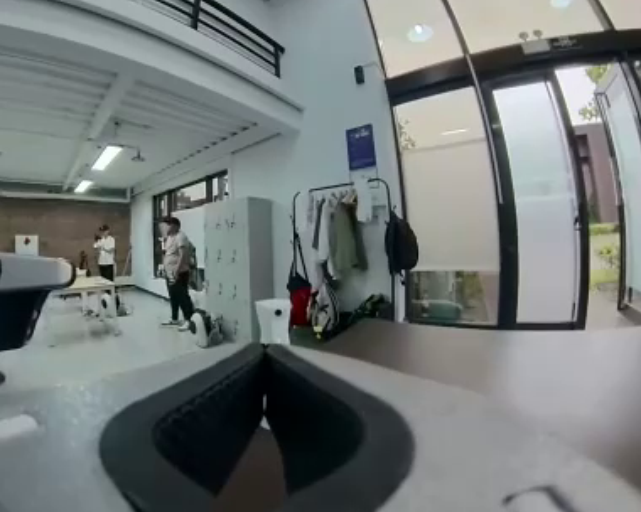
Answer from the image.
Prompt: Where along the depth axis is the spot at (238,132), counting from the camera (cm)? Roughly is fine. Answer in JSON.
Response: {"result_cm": 312}

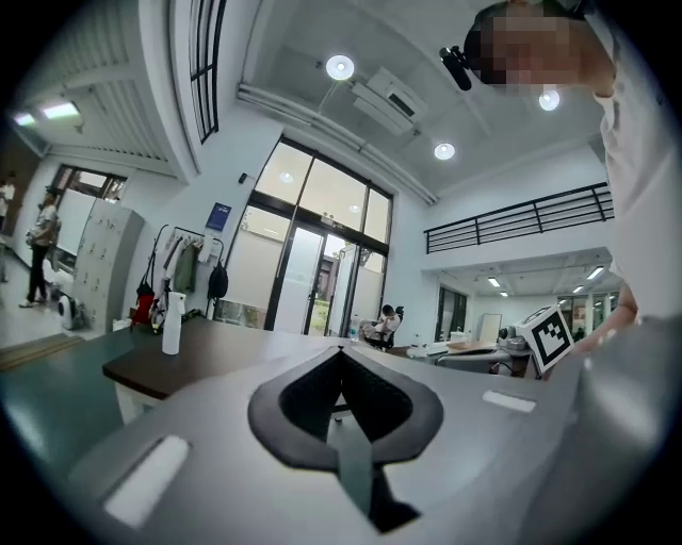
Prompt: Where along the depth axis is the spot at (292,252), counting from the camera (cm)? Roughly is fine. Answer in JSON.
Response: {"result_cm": 300}

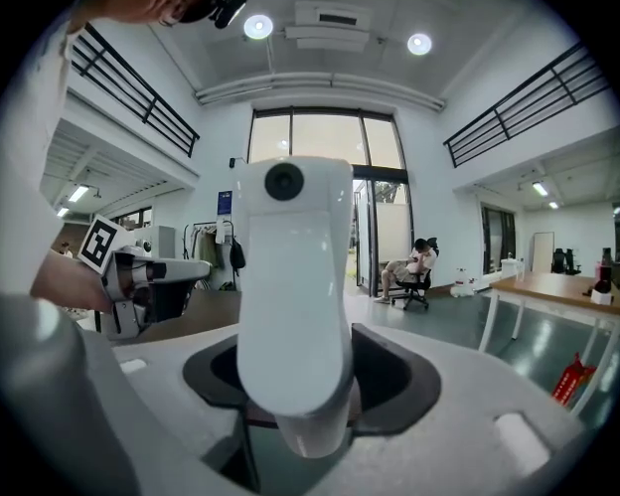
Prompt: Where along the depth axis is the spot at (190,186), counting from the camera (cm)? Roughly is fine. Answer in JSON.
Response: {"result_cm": 233}

